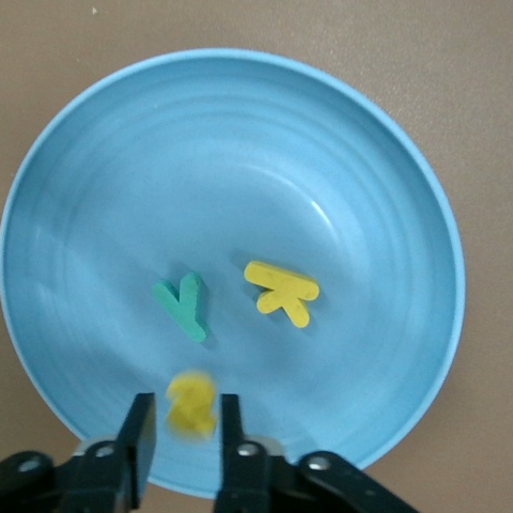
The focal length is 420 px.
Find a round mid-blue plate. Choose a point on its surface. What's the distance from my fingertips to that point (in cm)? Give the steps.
Where the fingertips would meet: at (185, 417), depth ≈ 16.4 cm
Round mid-blue plate: at (80, 160), depth ≈ 18.2 cm
Forward = object depth - fingertip depth = 18.2 - 16.4 = 1.8 cm
Right of the fingertips ≈ -4.7 cm
Down from the fingertips ≈ -10.6 cm
Total distance = √(forward² + right² + down²) = √(1.8² + (-4.7)² + (-10.6)²) = 11.7 cm
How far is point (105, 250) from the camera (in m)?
0.20
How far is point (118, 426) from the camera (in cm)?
20.9
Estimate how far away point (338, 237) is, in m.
0.17
